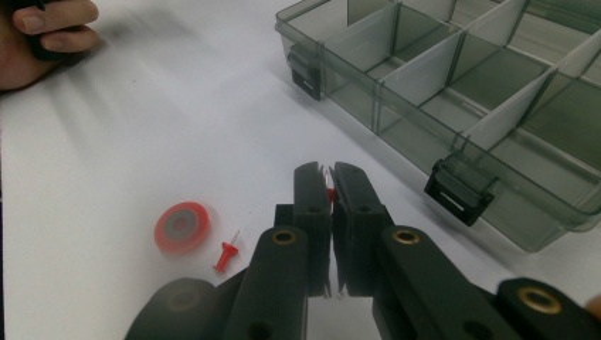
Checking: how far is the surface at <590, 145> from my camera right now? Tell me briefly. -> The distance from the camera to the surface at <590, 145> is 5.9 in.
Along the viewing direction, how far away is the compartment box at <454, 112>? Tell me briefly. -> From the lens, the compartment box at <454, 112> is about 7.4 in away.
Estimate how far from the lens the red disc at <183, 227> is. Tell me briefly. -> Along the camera's viewing axis, the red disc at <183, 227> is 6.2 in out.
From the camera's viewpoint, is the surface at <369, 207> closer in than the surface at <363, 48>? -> Yes
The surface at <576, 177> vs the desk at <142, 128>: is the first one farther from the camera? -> No
